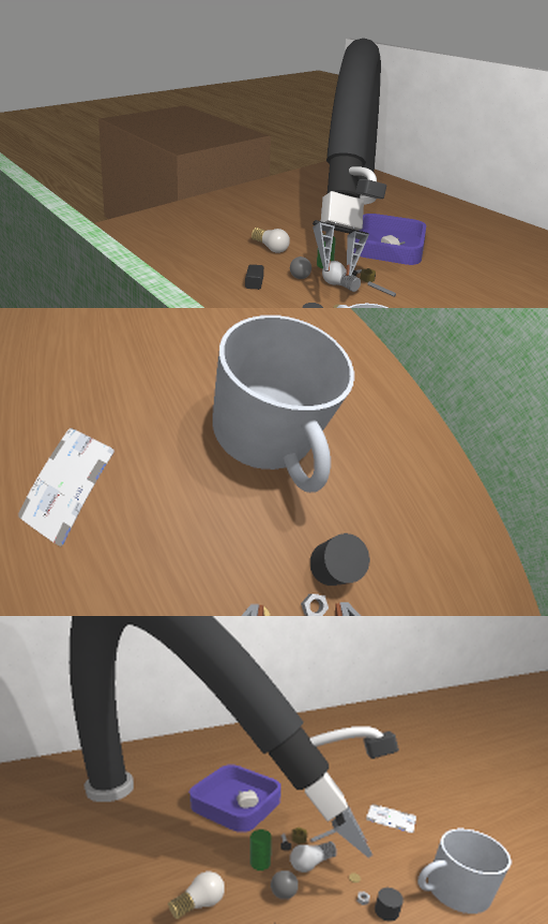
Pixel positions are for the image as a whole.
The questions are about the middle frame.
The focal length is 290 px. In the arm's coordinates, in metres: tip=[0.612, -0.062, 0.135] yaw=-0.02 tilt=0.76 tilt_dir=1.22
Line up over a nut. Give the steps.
Nut: at (320, 609)
Going straight down, the gripper lands at: (269, 607)
Gap right in the picture: about 0.035 m
Gap up in the picture: about -0.002 m
Picture right, in the arm's axes = (cos(yaw), sin(yaw)) = (cos(-0.02), sin(-0.02)) = (1.000, -0.020)
Picture up, in the arm's axes = (-sin(yaw), cos(yaw)) = (0.020, 1.000)
Move = gap right * picture right + gap up * picture up = 0.035 * (1.000, -0.020) + (-0.002) * (0.020, 1.000) = (0.035, -0.003) m
New position = tip + move = (0.612, -0.062) + (0.035, -0.003) = (0.647, -0.065) m
Length of the move = sqrt(0.035^2 + (-0.003)^2) = 0.035 m
Already lined up (within 0.02 m)? 0.035 >= 0.02, so no
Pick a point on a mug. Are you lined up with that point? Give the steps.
Mug: at (283, 376)
Going straight down, the gripper lands at: (269, 607)
Gap right in the picture: about 0.005 m
Gap up in the picture: about 0.191 m
Picture right, in the arm's axes = (cos(yaw), sin(yaw)) = (cos(-0.02), sin(-0.02)) = (1.000, -0.020)
Picture up, in the arm's axes = (-sin(yaw), cos(yaw)) = (0.020, 1.000)
Move = gap right * picture right + gap up * picture up = 0.005 * (1.000, -0.020) + 0.191 * (0.020, 1.000) = (0.009, 0.191) m
New position = tip + move = (0.612, -0.062) + (0.009, 0.191) = (0.621, 0.129) m
Length of the move = sqrt(0.009^2 + 0.191^2) = 0.191 m
Lined up (within 0.02 m)? 0.191 >= 0.02, so no
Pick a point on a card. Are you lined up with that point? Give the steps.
Card: at (65, 485)
Going straight down, the gripper lands at: (269, 607)
Gap right in the picture: about -0.164 m
Gap up in the picture: about 0.077 m
Picture right, in the arm's axes = (cos(yaw), sin(yaw)) = (cos(-0.02), sin(-0.02)) = (1.000, -0.020)
Picture up, in the arm's axes = (-sin(yaw), cos(yaw)) = (0.020, 1.000)
Move = gap right * picture right + gap up * picture up = -0.164 * (1.000, -0.020) + 0.077 * (0.020, 1.000) = (-0.162, 0.080) m
New position = tip + move = (0.612, -0.062) + (-0.162, 0.080) = (0.450, 0.018) m
Length of the move = sqrt((-0.162)^2 + 0.080^2) = 0.181 m
Lined up (within 0.02 m)? 0.181 >= 0.02, so no
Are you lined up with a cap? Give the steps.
Cap: at (340, 559)
Going straight down, the gripper lands at: (269, 607)
Gap right in the picture: about 0.041 m
Gap up in the picture: about 0.031 m
Picture right, in the arm's axes = (cos(yaw), sin(yaw)) = (cos(-0.02), sin(-0.02)) = (1.000, -0.020)
Picture up, in the arm's axes = (-sin(yaw), cos(yaw)) = (0.020, 1.000)
Move = gap right * picture right + gap up * picture up = 0.041 * (1.000, -0.020) + 0.031 * (0.020, 1.000) = (0.042, 0.030) m
New position = tip + move = (0.612, -0.062) + (0.042, 0.030) = (0.654, -0.032) m
Length of the move = sqrt(0.042^2 + 0.030^2) = 0.052 m
Lined up (within 0.02 m)? 0.052 >= 0.02, so no
